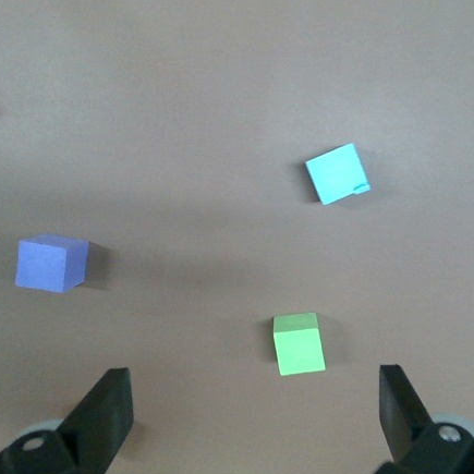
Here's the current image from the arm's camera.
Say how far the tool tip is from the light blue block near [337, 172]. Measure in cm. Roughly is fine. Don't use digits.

Thirty-nine centimetres.

